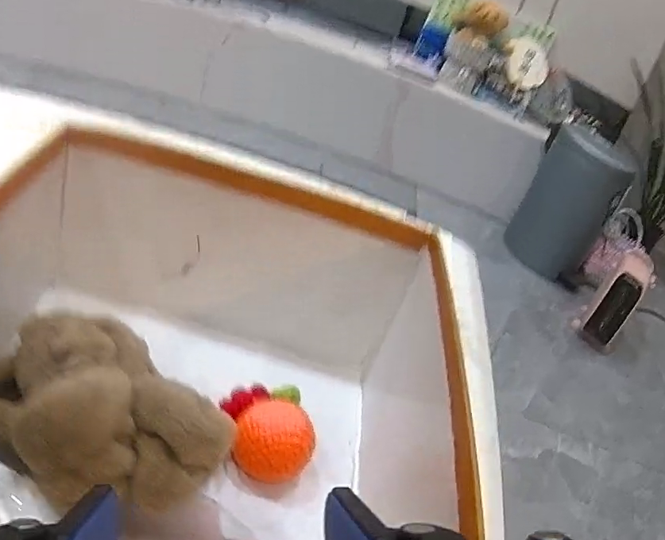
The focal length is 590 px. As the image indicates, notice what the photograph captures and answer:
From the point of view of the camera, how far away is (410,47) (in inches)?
69.95

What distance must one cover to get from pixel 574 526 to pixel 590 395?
38.4 cm

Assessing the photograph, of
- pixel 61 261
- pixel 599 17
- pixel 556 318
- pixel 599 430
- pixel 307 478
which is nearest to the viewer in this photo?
pixel 307 478

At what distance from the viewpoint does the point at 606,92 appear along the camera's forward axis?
169.1cm

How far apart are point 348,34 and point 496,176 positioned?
0.604 metres

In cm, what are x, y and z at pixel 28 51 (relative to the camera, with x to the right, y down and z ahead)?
(-90.8, -72.4, 160.7)

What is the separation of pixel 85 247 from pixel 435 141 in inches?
56.22

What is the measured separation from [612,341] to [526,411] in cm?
50.9

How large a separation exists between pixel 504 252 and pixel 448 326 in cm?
139.4

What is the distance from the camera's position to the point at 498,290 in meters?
1.397

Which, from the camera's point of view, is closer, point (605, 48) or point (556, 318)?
point (556, 318)

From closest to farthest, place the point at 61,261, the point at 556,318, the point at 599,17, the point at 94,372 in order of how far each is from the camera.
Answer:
the point at 94,372 → the point at 61,261 → the point at 556,318 → the point at 599,17

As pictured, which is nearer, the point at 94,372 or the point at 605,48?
the point at 94,372

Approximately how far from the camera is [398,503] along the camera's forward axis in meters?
0.234

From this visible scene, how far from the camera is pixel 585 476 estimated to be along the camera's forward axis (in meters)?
0.979

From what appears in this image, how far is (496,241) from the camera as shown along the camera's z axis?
1624 millimetres

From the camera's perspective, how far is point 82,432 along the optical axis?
0.593 feet

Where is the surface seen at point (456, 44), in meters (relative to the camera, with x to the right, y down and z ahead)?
(0.372, -0.653, 1.612)

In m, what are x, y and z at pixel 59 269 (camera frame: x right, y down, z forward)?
(-0.158, -0.003, 0.323)

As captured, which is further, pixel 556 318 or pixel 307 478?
pixel 556 318

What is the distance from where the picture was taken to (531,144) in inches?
62.57

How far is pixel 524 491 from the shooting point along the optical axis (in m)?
0.900

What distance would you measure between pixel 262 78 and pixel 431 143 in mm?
495
